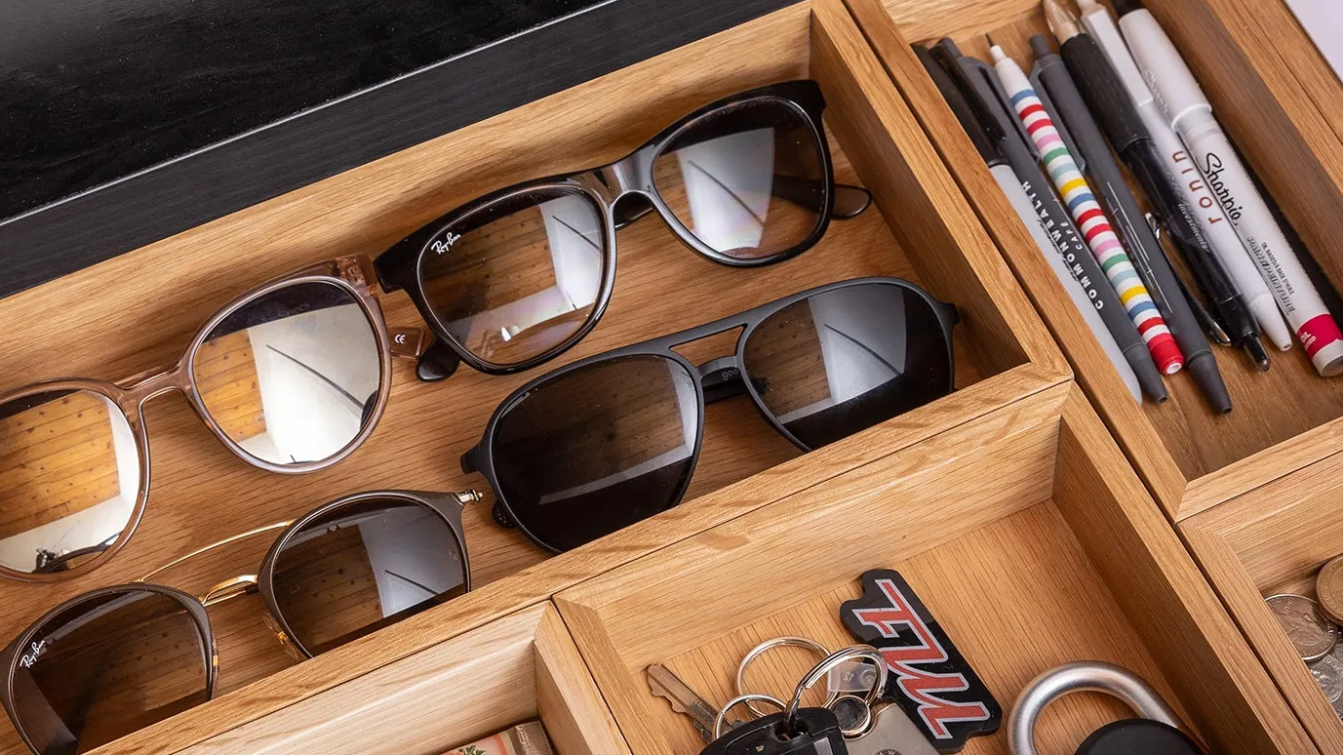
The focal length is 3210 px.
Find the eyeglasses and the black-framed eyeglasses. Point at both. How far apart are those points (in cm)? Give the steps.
Eyeglasses: pixel (173, 626), depth: about 85.5 cm
Black-framed eyeglasses: pixel (571, 229), depth: about 91.1 cm
Offset in the image plane: about 14.8 cm
Depth offset = 91.1 - 85.5 = 5.6 cm
Total distance = sqrt(offset in the image plane^2 + depth offset^2) = sqrt(14.8^2 + 5.6^2) = 15.8 cm
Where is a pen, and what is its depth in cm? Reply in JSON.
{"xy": [1230, 183], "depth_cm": 92.1}
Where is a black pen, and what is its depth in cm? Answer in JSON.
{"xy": [1154, 176], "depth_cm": 92.4}
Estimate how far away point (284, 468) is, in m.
0.89
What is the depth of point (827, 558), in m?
0.88
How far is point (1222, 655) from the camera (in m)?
0.83
